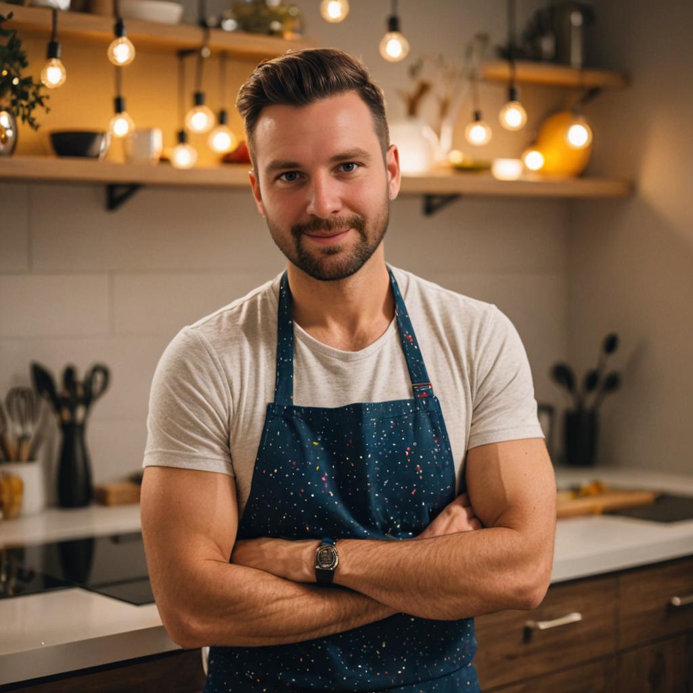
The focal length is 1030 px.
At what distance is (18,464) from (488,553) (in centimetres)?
150

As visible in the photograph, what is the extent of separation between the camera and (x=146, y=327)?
2.85 m

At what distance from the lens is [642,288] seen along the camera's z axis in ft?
11.0

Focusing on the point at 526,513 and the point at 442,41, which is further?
the point at 442,41

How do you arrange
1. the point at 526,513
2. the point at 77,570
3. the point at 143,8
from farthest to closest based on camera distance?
the point at 143,8 > the point at 77,570 > the point at 526,513

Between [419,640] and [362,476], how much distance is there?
10.6 inches

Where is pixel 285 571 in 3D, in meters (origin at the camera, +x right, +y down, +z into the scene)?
(-0.09, 0.33, 1.50)

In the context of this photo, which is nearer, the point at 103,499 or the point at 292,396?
the point at 292,396

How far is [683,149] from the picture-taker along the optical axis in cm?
319

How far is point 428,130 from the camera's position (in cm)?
313

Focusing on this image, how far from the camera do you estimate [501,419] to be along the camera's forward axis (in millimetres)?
1604

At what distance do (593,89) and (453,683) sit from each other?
7.97ft

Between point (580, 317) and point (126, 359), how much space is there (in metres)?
1.64

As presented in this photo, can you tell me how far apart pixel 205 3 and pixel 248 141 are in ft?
4.44

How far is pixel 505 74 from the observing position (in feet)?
10.6

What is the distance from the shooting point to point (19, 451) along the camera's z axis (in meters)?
2.63

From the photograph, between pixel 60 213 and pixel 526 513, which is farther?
pixel 60 213

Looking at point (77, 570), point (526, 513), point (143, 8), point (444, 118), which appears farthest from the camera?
point (444, 118)

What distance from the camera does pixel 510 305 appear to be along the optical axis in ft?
11.6

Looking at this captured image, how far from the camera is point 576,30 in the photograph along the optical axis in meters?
3.37

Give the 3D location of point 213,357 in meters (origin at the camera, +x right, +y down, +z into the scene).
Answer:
(-0.20, 0.02, 1.56)

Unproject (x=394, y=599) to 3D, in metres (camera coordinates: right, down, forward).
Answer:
(0.07, 0.36, 1.48)

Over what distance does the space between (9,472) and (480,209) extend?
174 cm
